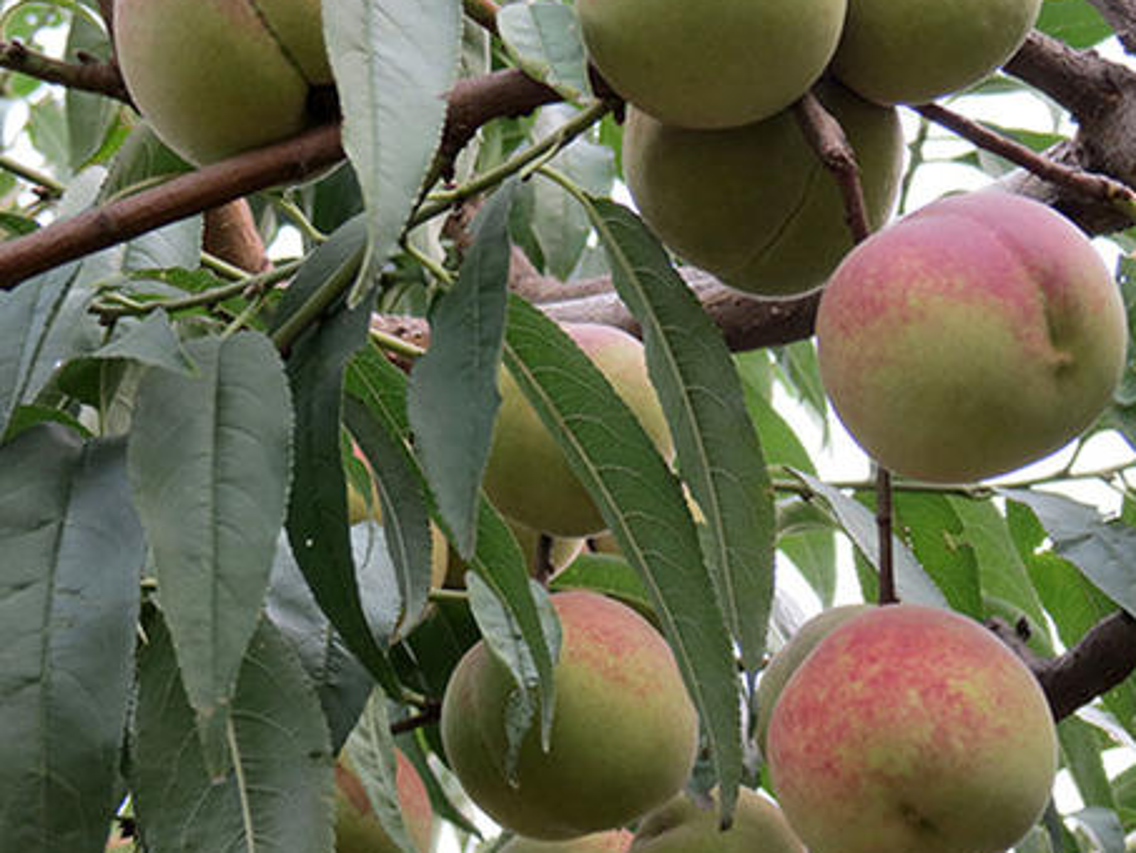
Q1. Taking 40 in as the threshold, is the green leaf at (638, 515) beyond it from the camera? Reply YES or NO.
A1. NO

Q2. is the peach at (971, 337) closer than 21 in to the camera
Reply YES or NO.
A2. NO

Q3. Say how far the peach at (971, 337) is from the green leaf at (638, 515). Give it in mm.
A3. around 98 mm

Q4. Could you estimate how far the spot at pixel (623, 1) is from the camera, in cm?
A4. around 72.2 cm

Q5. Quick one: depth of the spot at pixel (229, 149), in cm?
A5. around 75.0 cm

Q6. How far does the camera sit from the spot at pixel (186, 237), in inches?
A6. around 34.2 in

